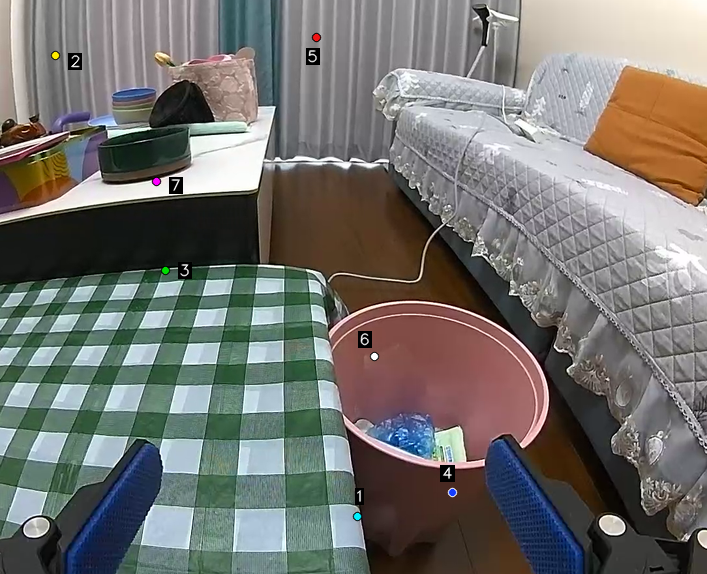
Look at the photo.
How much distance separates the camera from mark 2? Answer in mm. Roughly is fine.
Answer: 1566
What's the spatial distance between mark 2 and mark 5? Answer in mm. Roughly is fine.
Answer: 1546
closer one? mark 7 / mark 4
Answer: mark 4
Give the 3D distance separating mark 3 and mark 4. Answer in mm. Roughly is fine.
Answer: 411
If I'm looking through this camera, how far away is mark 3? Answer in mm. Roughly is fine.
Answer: 459
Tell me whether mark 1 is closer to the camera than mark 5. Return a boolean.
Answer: true
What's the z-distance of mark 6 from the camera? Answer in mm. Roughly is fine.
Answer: 502
